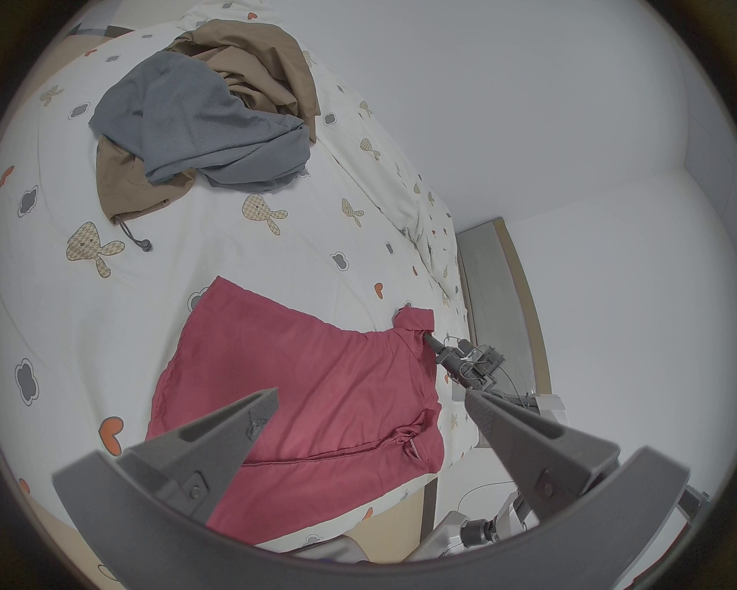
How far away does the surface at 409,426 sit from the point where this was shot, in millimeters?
423 mm
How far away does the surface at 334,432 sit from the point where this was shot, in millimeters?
286 mm
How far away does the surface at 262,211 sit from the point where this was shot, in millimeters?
298 mm
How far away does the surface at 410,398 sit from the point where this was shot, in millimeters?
467 mm
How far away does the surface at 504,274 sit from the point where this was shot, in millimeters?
1139 mm
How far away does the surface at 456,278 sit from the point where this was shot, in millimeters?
939 mm
